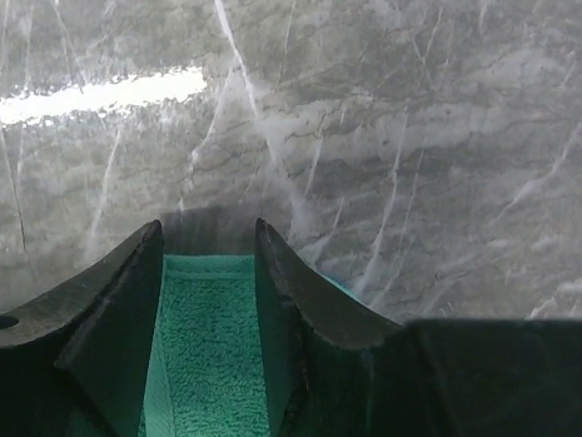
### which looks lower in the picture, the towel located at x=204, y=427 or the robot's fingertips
the towel located at x=204, y=427

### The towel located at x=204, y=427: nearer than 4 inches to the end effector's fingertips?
yes

